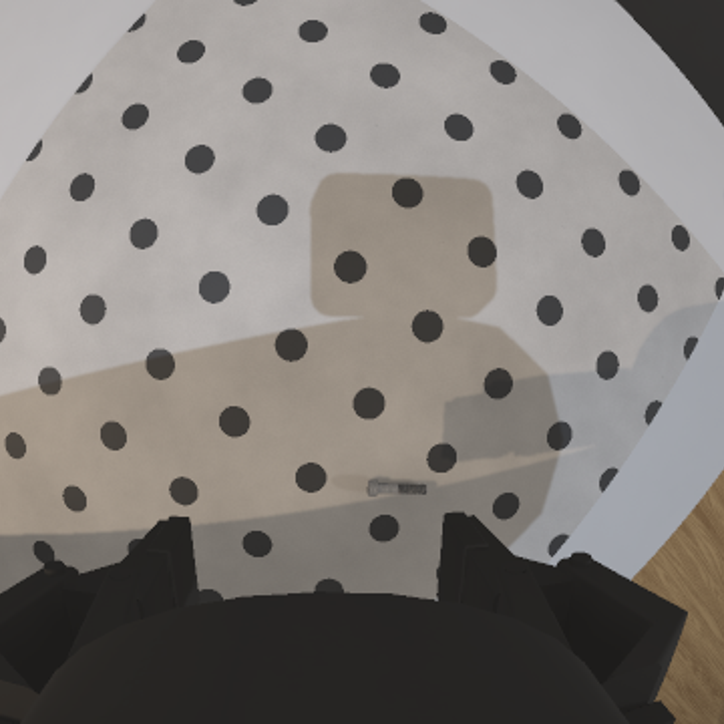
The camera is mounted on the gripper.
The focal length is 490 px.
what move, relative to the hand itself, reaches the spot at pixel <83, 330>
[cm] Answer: left: 11.0 cm; up: 5.6 cm; forward: 10.2 cm
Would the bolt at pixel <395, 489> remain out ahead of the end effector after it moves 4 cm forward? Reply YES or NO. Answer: YES
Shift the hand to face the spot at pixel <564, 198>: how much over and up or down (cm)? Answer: right: 11.9 cm; up: 12.1 cm
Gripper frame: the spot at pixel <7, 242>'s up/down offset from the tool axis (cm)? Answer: up: 10.3 cm
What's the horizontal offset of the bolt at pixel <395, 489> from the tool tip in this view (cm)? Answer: right: 3.5 cm
